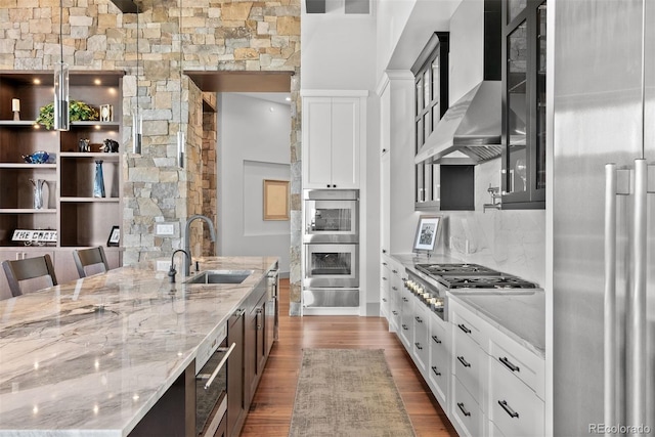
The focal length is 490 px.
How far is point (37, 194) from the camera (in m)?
6.270
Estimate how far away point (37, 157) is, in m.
6.211
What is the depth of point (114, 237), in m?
6.371
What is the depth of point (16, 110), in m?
6.238
